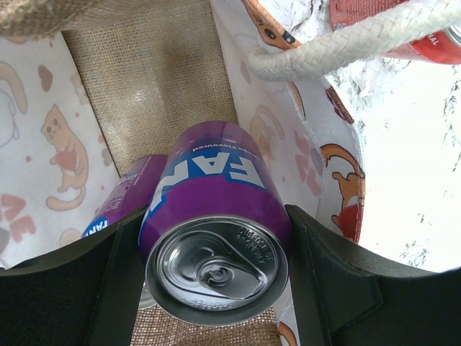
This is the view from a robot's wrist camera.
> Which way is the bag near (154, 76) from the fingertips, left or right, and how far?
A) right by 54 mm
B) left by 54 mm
B) left by 54 mm
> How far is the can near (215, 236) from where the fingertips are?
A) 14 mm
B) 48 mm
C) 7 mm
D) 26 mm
B) 48 mm
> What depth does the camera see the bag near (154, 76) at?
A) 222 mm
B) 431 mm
A) 222 mm
